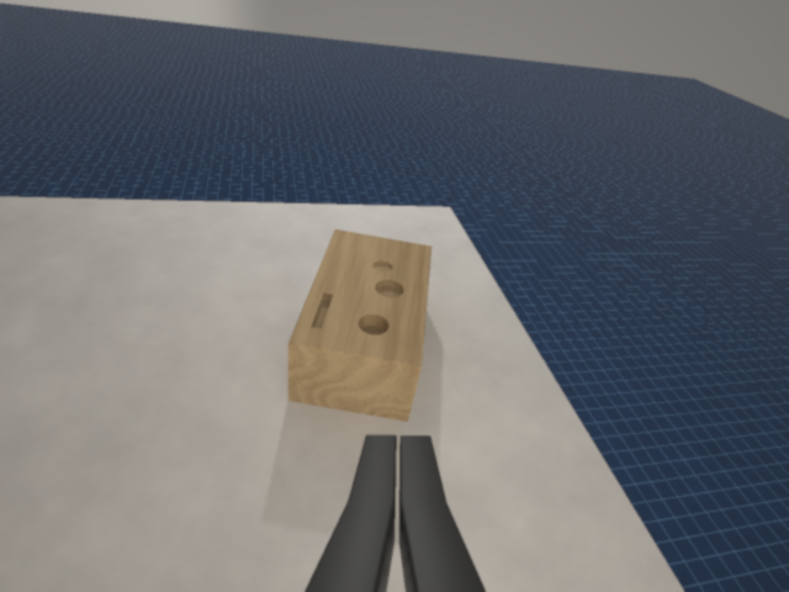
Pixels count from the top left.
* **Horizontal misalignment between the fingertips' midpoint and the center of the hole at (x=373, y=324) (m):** 0.173 m
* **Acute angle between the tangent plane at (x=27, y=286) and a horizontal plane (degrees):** 0°
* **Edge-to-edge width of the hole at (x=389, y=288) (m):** 0.022 m
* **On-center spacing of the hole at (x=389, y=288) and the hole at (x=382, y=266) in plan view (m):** 0.029 m
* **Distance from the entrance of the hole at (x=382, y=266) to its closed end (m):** 0.003 m
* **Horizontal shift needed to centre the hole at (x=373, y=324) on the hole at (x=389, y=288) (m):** 0.045 m
